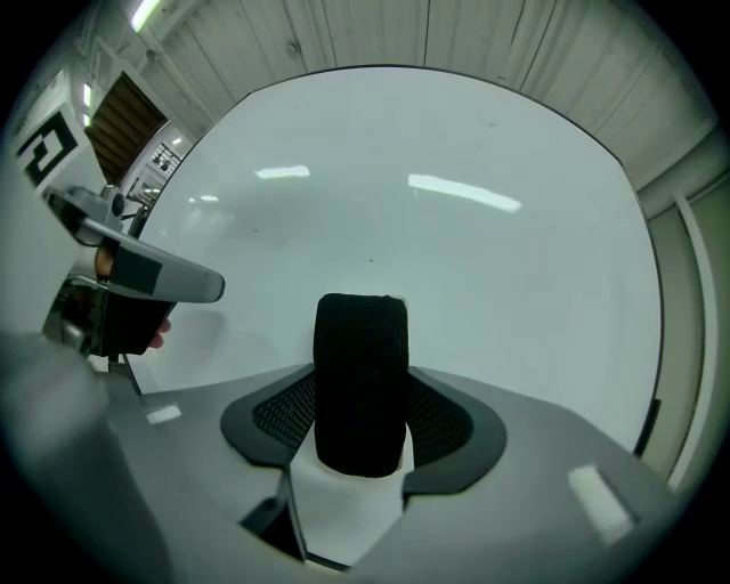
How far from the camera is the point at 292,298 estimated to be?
132 millimetres

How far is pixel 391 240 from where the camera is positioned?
139 millimetres

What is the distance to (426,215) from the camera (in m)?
0.142

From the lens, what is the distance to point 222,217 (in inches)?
6.52

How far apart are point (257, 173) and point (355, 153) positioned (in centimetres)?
12.5

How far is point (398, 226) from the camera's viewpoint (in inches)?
5.55

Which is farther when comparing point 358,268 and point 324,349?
point 358,268

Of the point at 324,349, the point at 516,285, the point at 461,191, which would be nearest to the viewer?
the point at 324,349

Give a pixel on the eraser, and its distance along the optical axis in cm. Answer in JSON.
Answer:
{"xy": [362, 342], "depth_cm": 8.6}

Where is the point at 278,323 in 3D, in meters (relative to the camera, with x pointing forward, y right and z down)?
(0.130, -0.071, 0.028)

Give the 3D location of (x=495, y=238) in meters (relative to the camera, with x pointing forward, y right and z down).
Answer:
(0.133, 0.119, -0.046)

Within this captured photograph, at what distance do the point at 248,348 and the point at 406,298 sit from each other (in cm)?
14.2

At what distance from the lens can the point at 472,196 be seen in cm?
14.4

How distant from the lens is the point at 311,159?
0.168m

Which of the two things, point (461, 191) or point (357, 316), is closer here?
point (357, 316)

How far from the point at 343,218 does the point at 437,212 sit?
84 mm

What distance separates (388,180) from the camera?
0.153m

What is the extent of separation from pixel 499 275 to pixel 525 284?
31 mm
